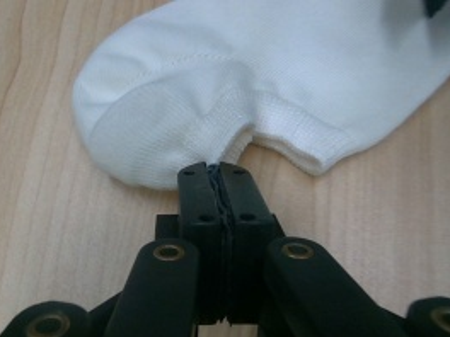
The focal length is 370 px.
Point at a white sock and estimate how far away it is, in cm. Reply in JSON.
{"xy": [309, 72], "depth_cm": 10.5}
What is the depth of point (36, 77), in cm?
14.1
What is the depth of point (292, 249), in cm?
7.5
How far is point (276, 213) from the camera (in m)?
0.110
